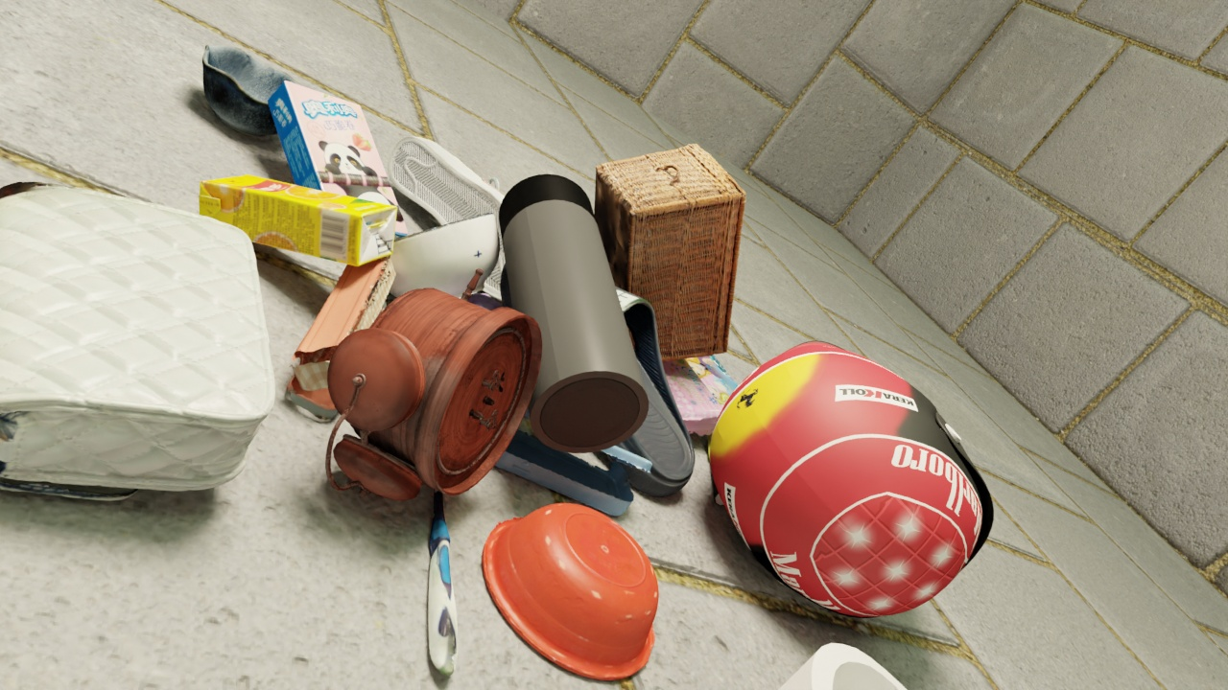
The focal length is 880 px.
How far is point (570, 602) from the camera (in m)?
0.54
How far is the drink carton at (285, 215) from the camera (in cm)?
67.0
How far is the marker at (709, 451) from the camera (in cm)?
86.4
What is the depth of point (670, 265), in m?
0.81
